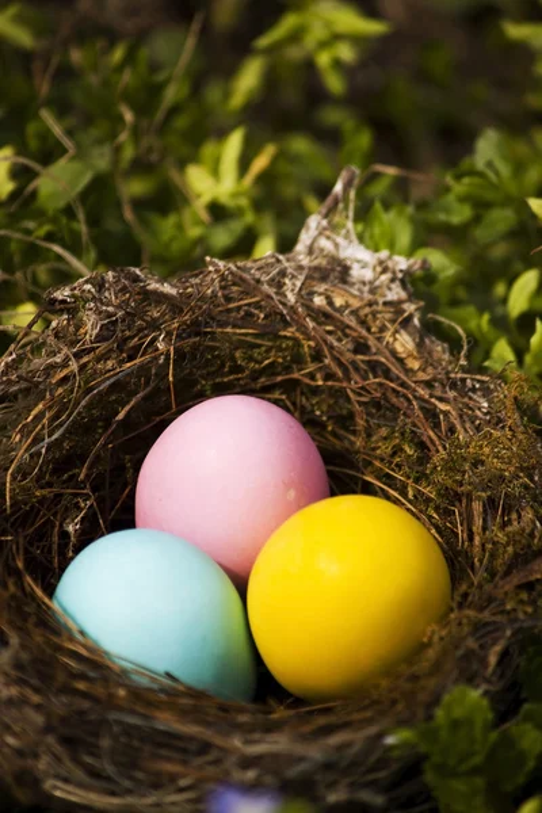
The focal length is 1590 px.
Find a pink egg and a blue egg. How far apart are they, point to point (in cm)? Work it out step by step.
Pink egg: pixel (229, 478), depth ≈ 37.2 cm
Blue egg: pixel (161, 610), depth ≈ 34.4 cm
Difference across the image ≈ 3.1 cm
Depth difference = 37.2 − 34.4 = 2.8 cm
Distance = √(difference across the image² + depth difference²) = √(3.1² + 2.8²) = 4.2 cm
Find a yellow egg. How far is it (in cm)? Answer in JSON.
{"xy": [346, 594], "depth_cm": 33.9}
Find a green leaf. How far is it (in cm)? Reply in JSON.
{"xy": [458, 732], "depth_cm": 30.6}
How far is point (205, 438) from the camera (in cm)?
37.7
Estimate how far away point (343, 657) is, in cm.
34.0
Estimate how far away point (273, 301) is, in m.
0.401
